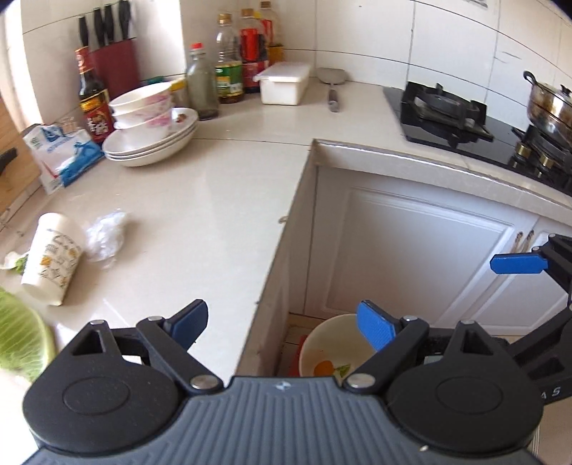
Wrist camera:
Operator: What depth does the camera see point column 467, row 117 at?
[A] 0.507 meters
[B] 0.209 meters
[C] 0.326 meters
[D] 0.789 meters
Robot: [A] 0.507 meters
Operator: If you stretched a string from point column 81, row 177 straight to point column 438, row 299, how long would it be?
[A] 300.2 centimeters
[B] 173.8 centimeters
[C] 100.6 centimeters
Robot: [C] 100.6 centimeters
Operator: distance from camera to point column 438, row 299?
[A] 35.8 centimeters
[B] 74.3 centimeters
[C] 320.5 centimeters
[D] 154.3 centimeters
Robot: [B] 74.3 centimeters
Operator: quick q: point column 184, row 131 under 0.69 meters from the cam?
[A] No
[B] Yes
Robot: [B] Yes
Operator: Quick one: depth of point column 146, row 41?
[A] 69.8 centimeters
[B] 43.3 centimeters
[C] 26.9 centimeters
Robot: [B] 43.3 centimeters
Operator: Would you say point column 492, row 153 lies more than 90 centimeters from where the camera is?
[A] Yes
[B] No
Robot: [B] No
